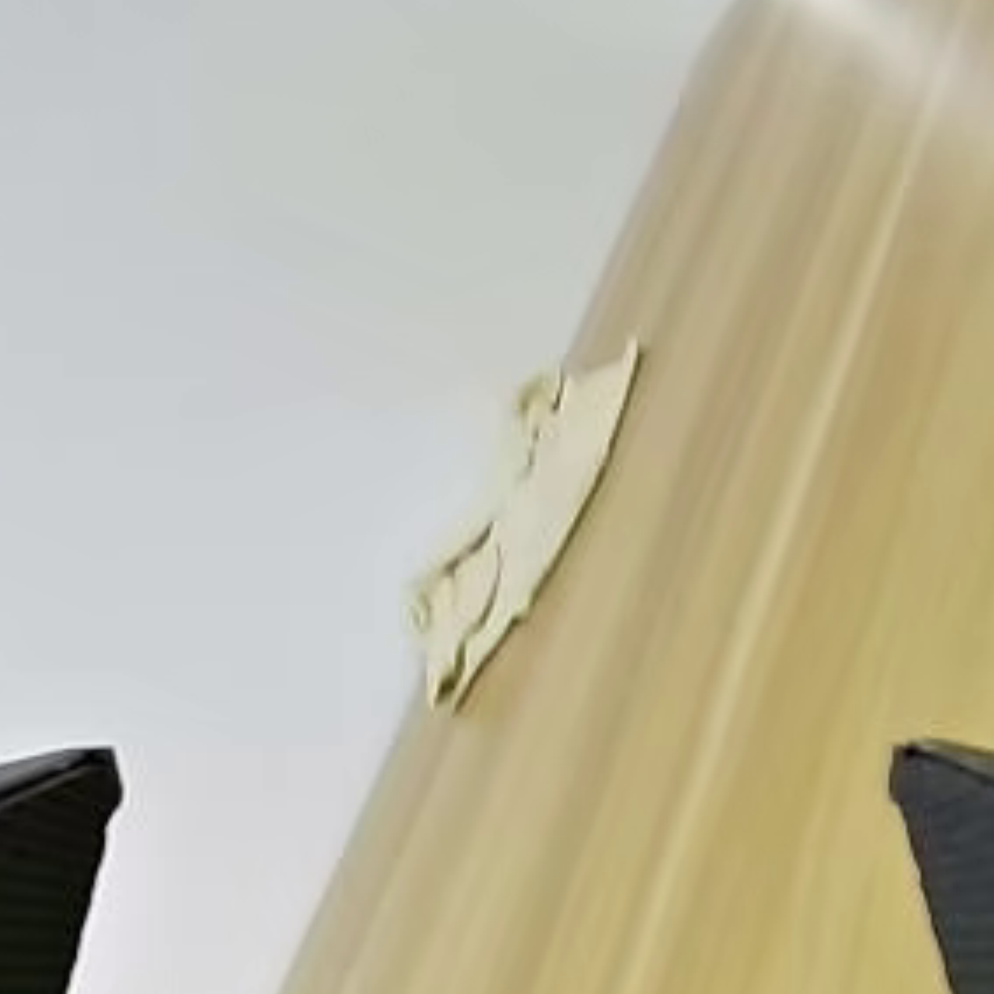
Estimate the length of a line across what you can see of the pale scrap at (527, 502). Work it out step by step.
True span ~ 22.7 cm
Edge pixels: (423, 696), (601, 366)
Span in the image = sqrt((601 - 423)**2 + (696 - 366)**2) = 375 px
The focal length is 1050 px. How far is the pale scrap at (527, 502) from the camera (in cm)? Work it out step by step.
Depth = focal length * true span / span in the image = 1050 * 22.7 / 375 = 63.6 cm
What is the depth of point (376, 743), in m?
0.633
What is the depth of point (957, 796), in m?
0.088
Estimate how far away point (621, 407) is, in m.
0.584
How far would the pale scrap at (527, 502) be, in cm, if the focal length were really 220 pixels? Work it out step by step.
Depth = focal length * true span / span in the image = 220 * 22.7 / 375 = 13.3 cm
